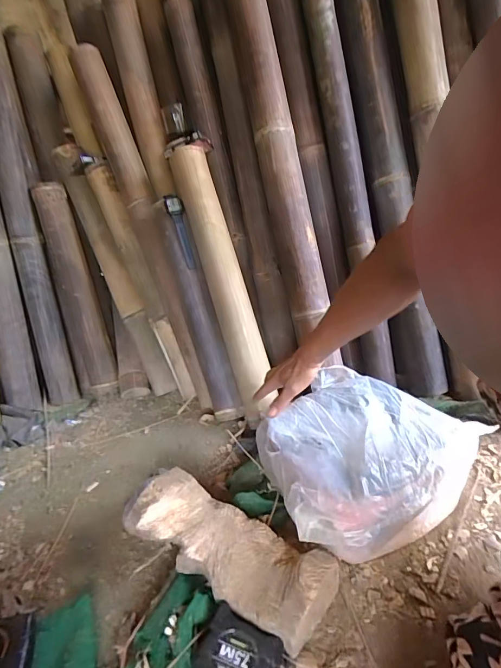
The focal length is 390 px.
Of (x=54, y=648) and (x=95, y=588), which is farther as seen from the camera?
(x=95, y=588)

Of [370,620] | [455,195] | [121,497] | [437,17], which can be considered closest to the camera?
[455,195]

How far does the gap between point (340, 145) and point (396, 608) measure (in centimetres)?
82.6

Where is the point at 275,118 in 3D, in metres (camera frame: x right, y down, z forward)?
(0.052, -0.443, 0.794)

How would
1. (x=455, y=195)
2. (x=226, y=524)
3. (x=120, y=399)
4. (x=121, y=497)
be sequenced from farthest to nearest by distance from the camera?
(x=120, y=399)
(x=121, y=497)
(x=226, y=524)
(x=455, y=195)

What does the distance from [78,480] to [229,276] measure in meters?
0.519

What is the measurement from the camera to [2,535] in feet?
2.138

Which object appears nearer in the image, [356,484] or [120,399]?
[356,484]

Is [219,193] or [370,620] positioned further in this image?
[219,193]

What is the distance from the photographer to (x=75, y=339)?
1077mm

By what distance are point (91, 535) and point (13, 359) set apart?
57.9 cm

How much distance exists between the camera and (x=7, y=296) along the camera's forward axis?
974mm

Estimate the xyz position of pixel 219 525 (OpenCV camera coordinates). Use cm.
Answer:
(-4.3, 26.9, 54.2)

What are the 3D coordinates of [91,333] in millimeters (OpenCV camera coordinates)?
(-416, -2, 1014)

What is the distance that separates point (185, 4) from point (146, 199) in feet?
1.321

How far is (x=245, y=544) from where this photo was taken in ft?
1.680

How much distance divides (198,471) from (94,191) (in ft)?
2.337

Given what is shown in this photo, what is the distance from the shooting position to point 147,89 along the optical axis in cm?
88.5

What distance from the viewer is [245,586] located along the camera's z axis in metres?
0.463

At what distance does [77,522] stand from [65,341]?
0.546 meters

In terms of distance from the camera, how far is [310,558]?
47.1 cm

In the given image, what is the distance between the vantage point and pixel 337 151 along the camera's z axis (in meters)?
0.842

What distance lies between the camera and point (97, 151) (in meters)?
0.964
